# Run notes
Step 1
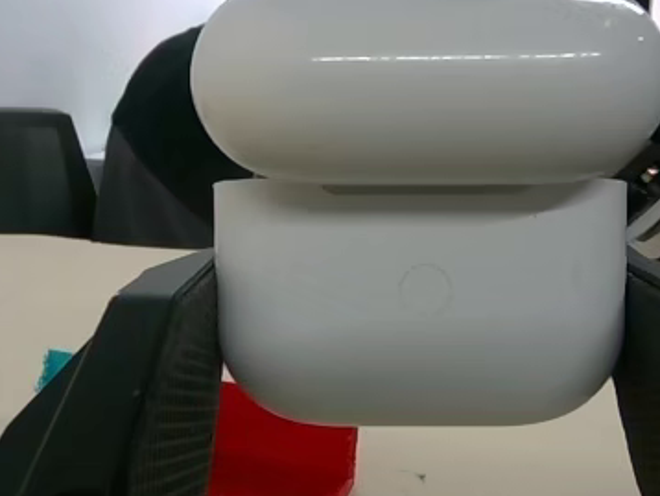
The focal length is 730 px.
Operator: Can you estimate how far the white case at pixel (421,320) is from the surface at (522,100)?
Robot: 0.028m
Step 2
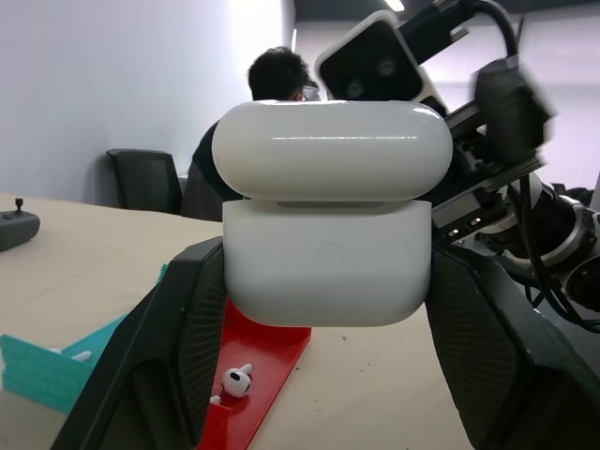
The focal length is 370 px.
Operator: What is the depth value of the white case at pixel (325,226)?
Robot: 0.086m
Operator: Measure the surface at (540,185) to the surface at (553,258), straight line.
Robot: 0.057m
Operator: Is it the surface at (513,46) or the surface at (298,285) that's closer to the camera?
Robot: the surface at (298,285)
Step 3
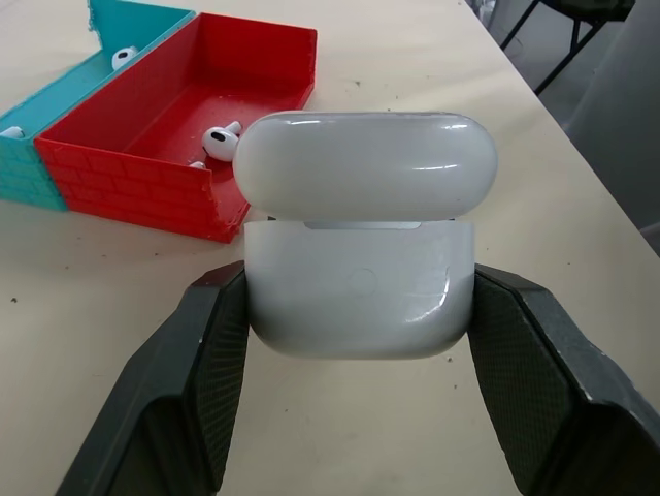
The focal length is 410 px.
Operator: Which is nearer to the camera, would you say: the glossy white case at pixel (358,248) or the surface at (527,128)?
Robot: the glossy white case at pixel (358,248)
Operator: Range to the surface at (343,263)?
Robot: 0.085m
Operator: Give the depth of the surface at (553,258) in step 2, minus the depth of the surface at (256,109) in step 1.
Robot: 0.187m
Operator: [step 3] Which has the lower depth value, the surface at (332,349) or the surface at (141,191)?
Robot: the surface at (332,349)
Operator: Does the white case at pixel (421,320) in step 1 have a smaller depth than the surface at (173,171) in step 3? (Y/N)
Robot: Y
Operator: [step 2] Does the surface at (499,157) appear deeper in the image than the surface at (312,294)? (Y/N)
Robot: Y
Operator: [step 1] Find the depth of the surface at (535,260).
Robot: 0.084m
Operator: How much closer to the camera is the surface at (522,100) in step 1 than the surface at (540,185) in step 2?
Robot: 0.173m
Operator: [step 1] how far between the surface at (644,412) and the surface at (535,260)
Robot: 0.022m
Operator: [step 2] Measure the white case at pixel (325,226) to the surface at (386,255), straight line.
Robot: 0.015m
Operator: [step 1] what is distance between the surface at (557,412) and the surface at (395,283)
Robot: 0.025m
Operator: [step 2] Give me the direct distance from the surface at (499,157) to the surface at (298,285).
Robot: 0.110m
